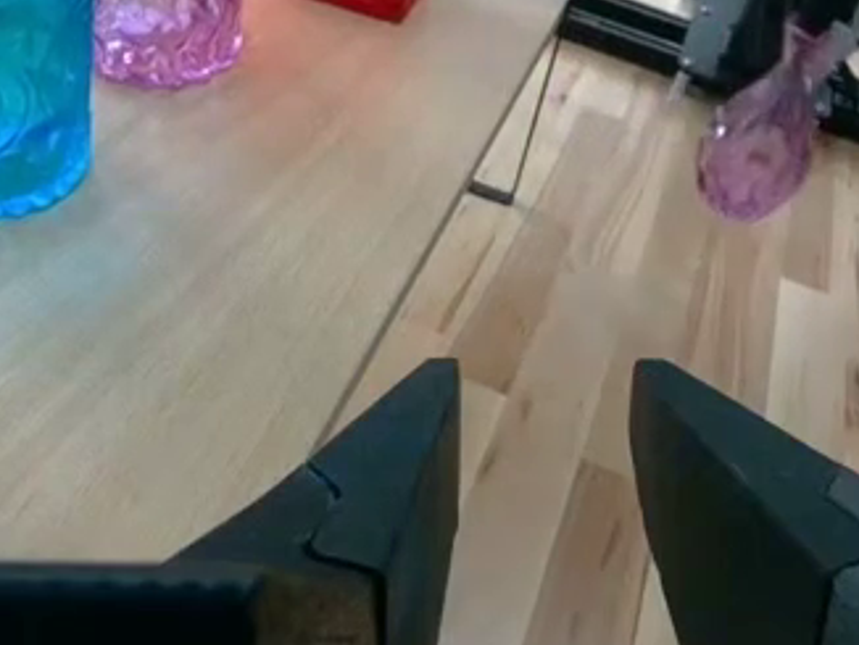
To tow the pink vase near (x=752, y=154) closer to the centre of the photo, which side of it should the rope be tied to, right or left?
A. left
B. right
A.
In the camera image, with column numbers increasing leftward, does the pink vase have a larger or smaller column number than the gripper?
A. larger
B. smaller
B.
